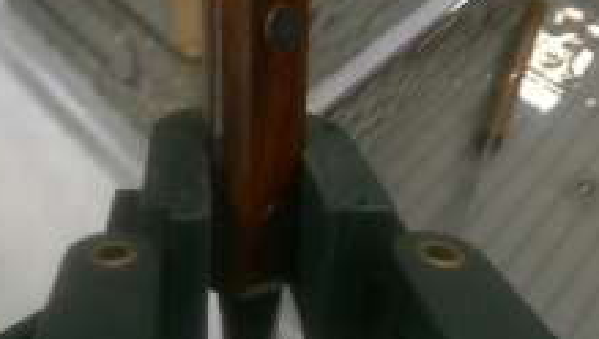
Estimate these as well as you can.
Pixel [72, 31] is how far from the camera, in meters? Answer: about 0.241 meters
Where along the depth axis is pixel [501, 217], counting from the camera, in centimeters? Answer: about 27.2 centimeters
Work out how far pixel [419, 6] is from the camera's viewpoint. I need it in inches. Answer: about 13.1 inches
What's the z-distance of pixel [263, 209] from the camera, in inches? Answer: about 3.4 inches
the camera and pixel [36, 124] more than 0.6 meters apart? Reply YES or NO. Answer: NO
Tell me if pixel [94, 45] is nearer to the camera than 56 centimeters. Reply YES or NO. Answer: YES
